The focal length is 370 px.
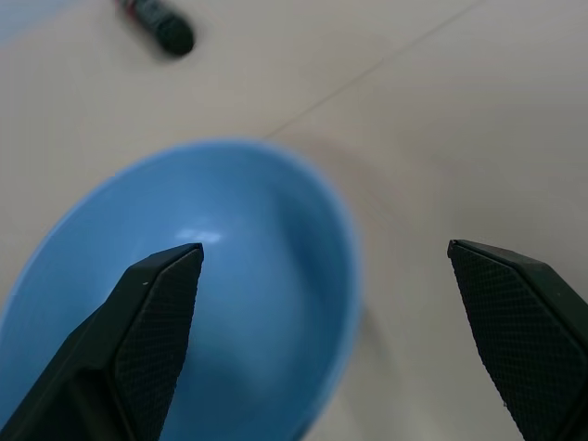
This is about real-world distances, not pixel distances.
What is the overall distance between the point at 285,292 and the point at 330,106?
5.53 inches

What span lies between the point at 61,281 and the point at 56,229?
0.98 inches

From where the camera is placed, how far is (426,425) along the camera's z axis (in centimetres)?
11.4

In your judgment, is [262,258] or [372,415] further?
[262,258]

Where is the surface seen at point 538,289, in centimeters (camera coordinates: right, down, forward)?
(4.6, 1.3, 6.8)

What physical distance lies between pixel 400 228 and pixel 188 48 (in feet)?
0.886

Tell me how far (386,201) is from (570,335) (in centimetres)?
12.6

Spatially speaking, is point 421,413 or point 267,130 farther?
point 267,130

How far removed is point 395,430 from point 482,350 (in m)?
0.051

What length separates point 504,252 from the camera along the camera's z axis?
3.29 inches

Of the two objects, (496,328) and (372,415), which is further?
(372,415)

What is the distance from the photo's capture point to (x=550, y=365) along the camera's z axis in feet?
0.211

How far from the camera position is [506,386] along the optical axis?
7.6 cm

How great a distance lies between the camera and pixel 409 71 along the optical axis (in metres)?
0.248

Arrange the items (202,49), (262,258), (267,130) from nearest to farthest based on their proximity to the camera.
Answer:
1. (262,258)
2. (267,130)
3. (202,49)

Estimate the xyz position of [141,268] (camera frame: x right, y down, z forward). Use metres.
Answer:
(-0.032, 0.010, 0.077)

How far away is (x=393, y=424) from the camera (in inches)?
4.70

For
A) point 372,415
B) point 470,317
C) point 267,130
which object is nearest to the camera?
point 470,317

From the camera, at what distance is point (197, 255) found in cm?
9.9

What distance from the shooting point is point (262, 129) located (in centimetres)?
25.7

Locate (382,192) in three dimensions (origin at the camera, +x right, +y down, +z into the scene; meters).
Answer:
(0.045, -0.014, 0.187)

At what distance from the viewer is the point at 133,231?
0.194m

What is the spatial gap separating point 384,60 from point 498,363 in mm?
234
